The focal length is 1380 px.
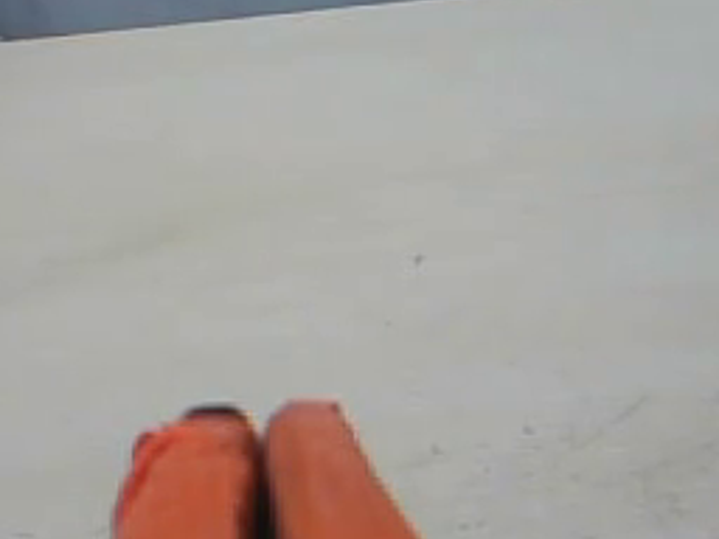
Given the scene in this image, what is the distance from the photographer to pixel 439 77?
24.23 inches

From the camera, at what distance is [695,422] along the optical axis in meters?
0.420

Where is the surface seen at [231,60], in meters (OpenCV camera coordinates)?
(-0.060, -0.098, 0.640)

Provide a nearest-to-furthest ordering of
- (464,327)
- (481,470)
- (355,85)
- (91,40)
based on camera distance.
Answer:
(481,470), (464,327), (355,85), (91,40)

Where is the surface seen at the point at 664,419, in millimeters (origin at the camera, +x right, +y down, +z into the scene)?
(89, 43, 422)

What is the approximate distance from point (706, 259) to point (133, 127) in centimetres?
24.5

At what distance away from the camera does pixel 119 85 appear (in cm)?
62.4

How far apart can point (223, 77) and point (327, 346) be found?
21.2cm

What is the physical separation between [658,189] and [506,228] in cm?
6.3

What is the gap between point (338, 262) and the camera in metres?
0.497

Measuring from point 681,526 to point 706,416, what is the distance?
0.153 ft

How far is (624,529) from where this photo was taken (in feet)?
1.266

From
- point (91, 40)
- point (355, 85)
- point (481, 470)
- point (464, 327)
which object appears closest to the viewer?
point (481, 470)

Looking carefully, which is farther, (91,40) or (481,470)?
(91,40)

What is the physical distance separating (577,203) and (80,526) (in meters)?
0.227

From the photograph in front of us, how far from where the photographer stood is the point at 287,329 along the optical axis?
46.4 centimetres

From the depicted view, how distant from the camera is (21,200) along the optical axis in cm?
54.2

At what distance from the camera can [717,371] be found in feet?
1.440

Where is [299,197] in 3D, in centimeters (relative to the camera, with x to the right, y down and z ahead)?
(-2.3, -2.8, 53.5)

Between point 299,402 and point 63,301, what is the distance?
0.105 metres

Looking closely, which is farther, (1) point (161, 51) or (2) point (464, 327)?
(1) point (161, 51)

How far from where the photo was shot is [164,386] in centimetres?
44.3
